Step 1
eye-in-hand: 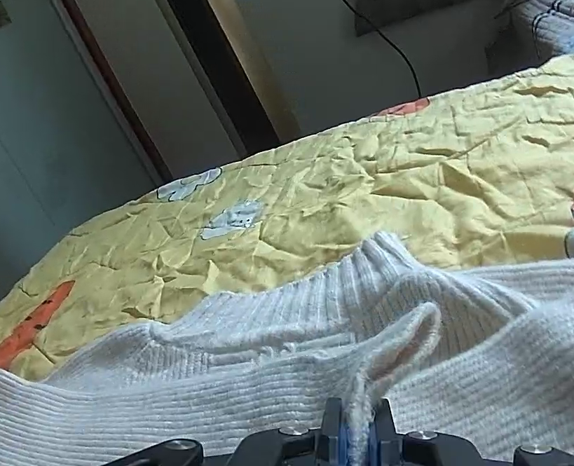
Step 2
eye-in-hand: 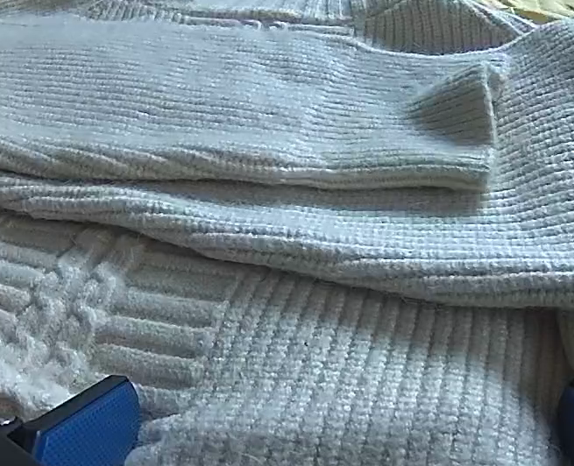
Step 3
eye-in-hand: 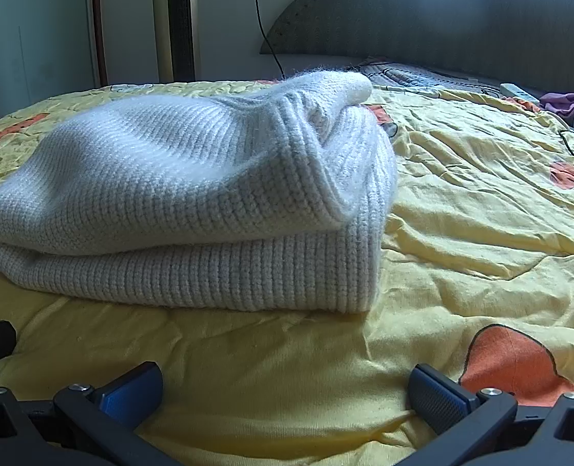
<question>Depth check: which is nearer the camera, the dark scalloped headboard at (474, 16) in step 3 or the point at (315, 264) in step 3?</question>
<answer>point at (315, 264) in step 3</answer>
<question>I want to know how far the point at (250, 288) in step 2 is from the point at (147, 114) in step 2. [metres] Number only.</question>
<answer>0.088</answer>
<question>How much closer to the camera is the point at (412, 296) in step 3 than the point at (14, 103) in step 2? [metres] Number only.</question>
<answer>0.065</answer>
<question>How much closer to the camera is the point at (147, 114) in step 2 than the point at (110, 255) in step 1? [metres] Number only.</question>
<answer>0.379</answer>
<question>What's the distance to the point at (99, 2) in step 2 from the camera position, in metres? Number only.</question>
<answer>0.356</answer>
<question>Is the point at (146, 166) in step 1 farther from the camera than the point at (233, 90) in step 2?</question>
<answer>yes</answer>
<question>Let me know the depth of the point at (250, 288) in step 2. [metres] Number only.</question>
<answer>0.172</answer>
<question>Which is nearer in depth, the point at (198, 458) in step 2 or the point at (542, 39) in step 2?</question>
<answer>point at (198, 458) in step 2</answer>
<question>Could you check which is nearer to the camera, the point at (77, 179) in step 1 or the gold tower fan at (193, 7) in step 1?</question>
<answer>gold tower fan at (193, 7) in step 1</answer>
